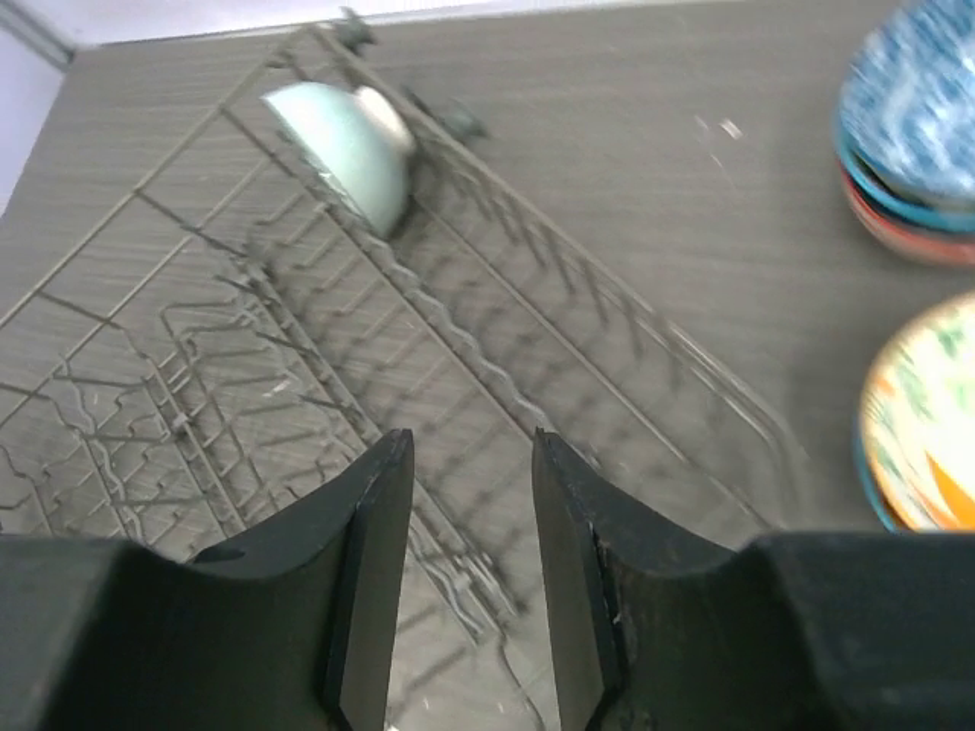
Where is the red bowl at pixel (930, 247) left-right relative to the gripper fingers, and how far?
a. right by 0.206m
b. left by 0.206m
a
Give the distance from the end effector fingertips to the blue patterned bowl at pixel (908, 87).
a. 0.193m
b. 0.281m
b
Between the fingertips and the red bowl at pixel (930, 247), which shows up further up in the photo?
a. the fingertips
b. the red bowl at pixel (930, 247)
b
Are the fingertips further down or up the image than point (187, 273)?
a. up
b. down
b
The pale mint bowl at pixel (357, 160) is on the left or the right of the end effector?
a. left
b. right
a
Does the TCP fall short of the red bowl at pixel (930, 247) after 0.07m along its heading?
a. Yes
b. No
a
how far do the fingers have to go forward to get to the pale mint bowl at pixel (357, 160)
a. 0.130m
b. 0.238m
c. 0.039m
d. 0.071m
b
